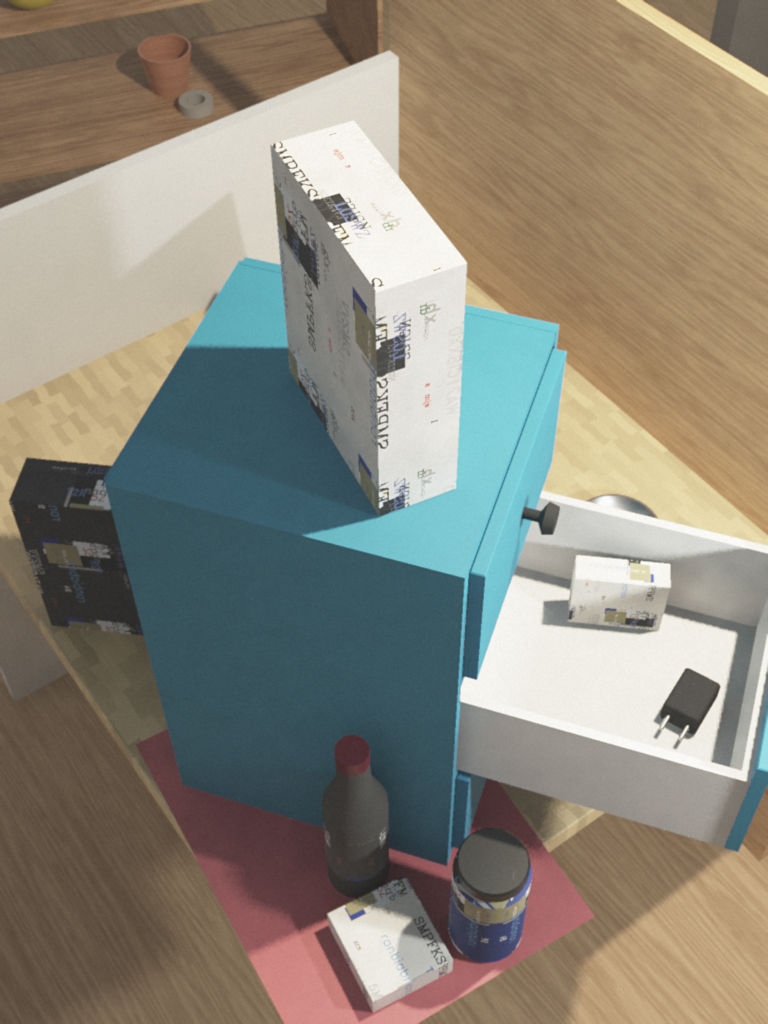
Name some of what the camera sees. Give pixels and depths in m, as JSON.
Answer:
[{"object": "jar", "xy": [489, 894], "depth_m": 1.143}, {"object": "bottle", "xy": [355, 822], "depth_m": 1.183}]

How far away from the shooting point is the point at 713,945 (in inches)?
73.94

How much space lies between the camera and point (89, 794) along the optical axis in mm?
2036

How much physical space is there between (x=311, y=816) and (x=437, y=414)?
55.1 centimetres

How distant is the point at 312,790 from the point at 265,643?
0.238 metres

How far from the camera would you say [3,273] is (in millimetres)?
1597

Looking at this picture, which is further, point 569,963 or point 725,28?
point 725,28

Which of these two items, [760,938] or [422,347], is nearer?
[422,347]

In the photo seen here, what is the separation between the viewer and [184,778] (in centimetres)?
136.2

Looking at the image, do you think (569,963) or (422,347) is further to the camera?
(569,963)

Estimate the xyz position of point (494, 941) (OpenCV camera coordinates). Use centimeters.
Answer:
(9.9, 38.6, 121.0)

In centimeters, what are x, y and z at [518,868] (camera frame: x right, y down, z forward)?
(11.5, 30.6, 115.7)

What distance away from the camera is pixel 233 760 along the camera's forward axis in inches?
50.98

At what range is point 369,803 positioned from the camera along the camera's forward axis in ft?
3.866

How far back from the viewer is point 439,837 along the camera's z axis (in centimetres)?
127.4

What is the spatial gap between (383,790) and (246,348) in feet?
1.350

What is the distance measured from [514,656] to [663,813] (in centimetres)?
21.0

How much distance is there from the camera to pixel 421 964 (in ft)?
4.020
